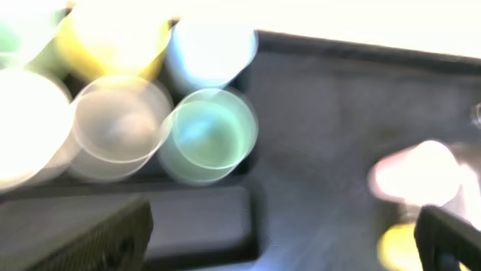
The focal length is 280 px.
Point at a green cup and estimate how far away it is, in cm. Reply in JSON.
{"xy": [210, 132], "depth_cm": 27.0}
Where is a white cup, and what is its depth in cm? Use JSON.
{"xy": [25, 127], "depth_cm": 21.5}
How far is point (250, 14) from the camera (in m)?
0.32
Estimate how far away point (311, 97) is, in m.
0.41
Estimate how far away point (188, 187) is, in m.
0.32
